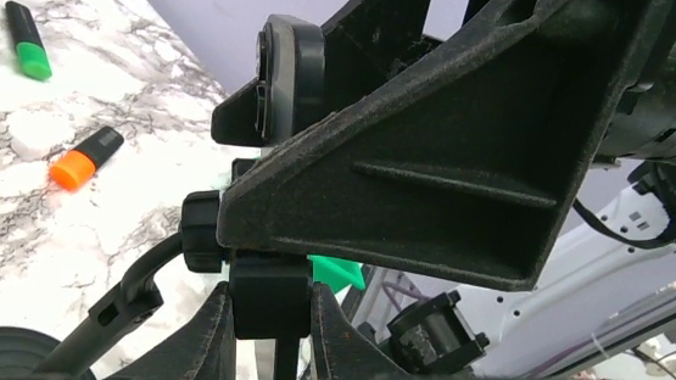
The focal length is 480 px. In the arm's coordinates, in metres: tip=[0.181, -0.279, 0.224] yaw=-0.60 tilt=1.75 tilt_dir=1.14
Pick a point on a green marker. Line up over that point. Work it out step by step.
Green marker: pixel (32, 56)
Going straight down, the gripper lands at: (276, 294)
Gap right in the image ≈ -0.163 m
Gap up in the image ≈ 0.352 m
Image right, in the arm's axes = (cos(yaw), sin(yaw)) = (cos(-0.60), sin(-0.60)) = (0.825, -0.565)
Image up, in the arm's axes = (-sin(yaw), cos(yaw)) = (0.565, 0.825)
Move = gap right × image right + gap up × image up = -0.163 × (0.825, -0.565) + 0.352 × (0.565, 0.825) = (0.064, 0.382) m
New position = tip + move = (0.181, -0.279) + (0.064, 0.382) = (0.245, 0.103) m
Length of the move = √(0.064² + 0.382²) = 0.387 m
Lined up before the move (within 0.02 m)? 0.387 ≥ 0.02, so no
